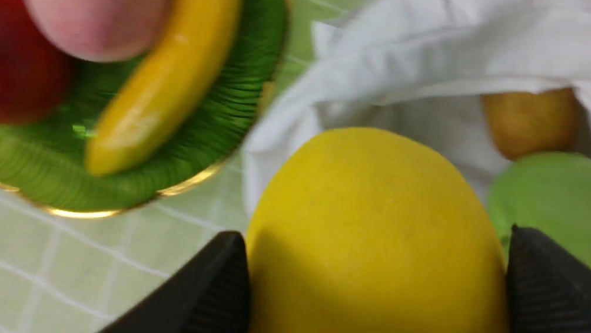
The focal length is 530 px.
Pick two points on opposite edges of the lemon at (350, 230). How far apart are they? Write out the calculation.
Real size ≈ 5.5 cm
Opposite edges: (248, 230), (494, 230)
Size in pixels = 494 - 248 = 246 px
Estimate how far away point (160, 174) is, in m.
0.311
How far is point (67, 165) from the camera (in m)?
0.307
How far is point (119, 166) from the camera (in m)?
0.293
